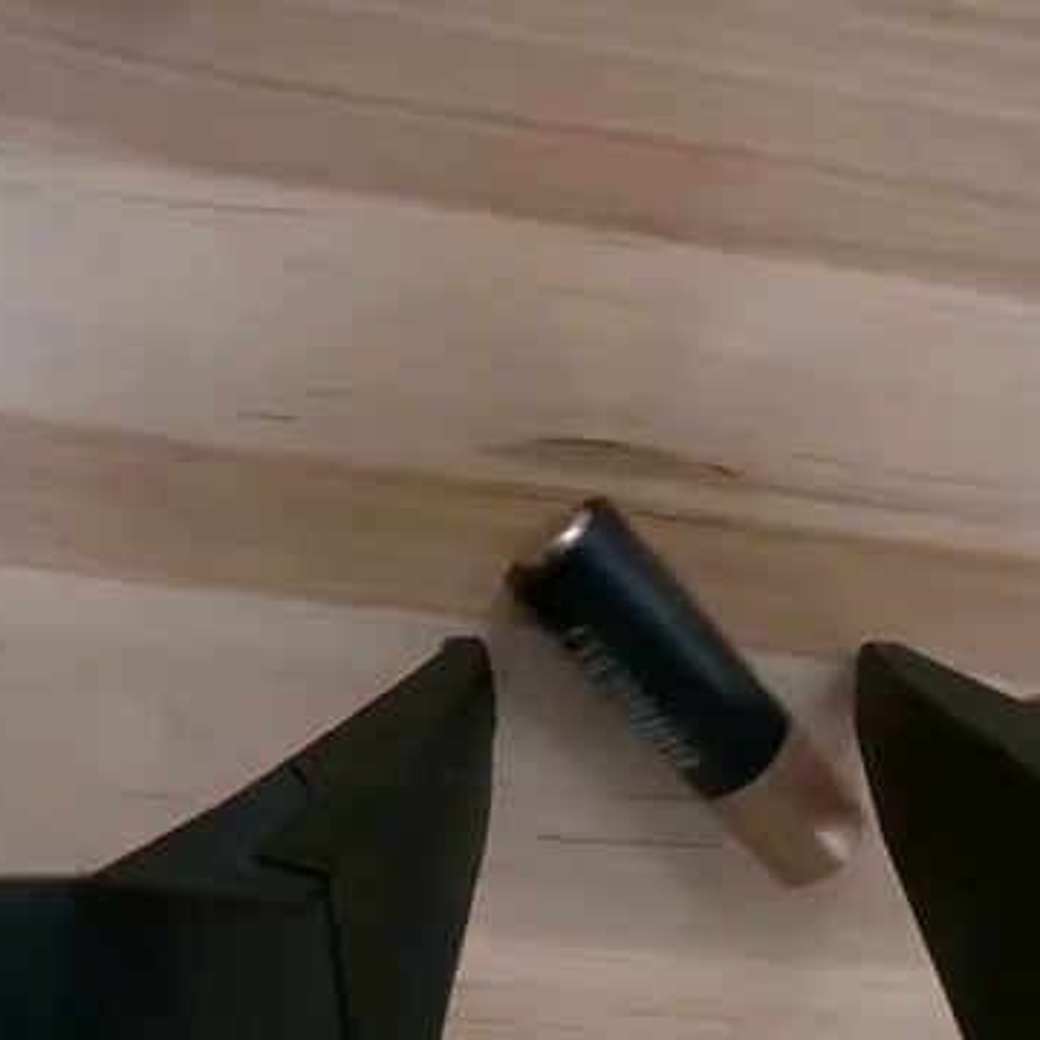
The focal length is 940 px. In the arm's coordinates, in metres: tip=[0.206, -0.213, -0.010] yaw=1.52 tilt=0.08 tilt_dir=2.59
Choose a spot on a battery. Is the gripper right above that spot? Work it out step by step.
Battery: pixel (677, 694)
Going straight down, the gripper lands at: (692, 682)
Offset right in the image ~ -0.003 m
Offset up in the image ~ 0.003 m
Image right, in the arm's axes = (cos(yaw), sin(yaw)) = (cos(1.52), sin(1.52)) = (0.051, 0.999)
Image up, in the arm's axes = (-sin(yaw), cos(yaw)) = (-0.999, 0.051)
Move = offset right * image right + offset up * image up = -0.003 * (0.051, 0.999) + 0.003 * (-0.999, 0.051) = (-0.003, -0.003) m
Goal = tip + move = (0.206, -0.213) + (-0.003, -0.003) = (0.203, -0.216) m
Distance to move = sqrt((-0.003)**2 + (-0.003)**2) = 0.004 m
Lined up (within 0.02 m)? 0.004 < 0.02, so yes
